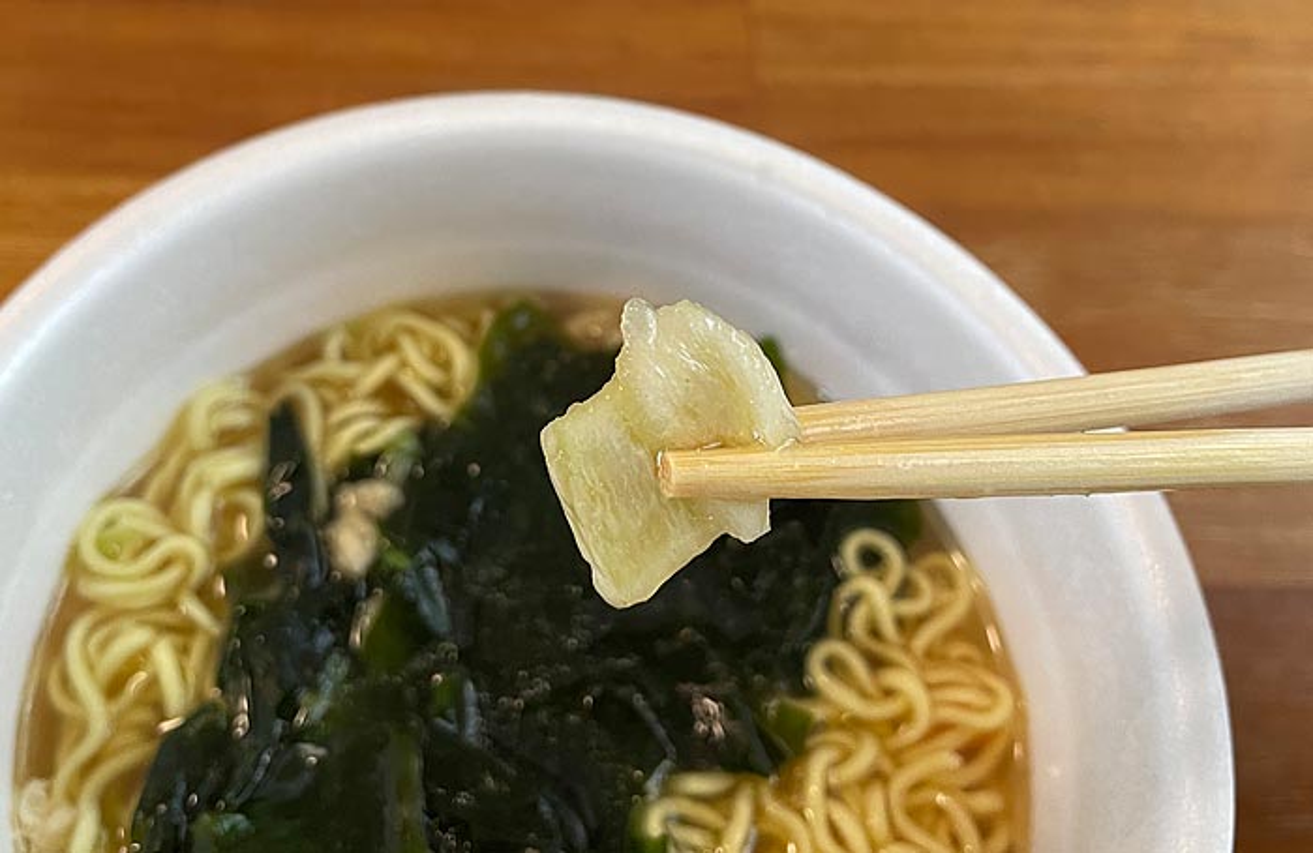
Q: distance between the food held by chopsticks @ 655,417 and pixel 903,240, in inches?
2.3

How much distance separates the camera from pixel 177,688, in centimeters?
23.7

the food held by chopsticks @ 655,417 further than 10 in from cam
no

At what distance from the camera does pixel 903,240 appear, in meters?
0.239

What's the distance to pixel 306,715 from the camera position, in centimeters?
23.1

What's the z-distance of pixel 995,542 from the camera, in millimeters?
249

